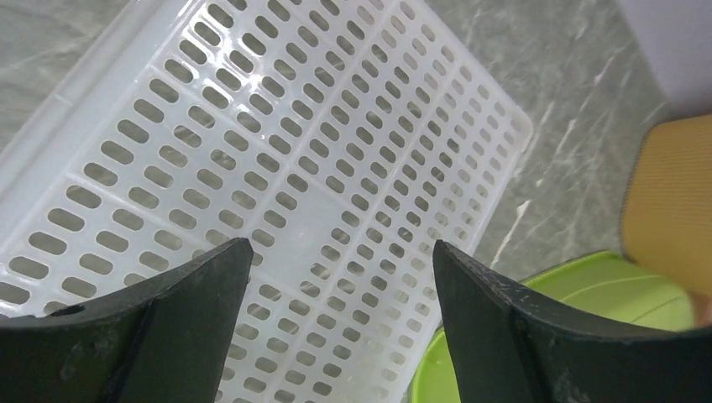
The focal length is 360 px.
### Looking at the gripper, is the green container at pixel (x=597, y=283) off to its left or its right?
right

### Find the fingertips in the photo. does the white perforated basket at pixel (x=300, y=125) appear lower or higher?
higher

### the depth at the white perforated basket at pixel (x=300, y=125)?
10.1 inches

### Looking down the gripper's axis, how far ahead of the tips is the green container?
3.6 inches

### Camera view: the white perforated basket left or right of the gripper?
left

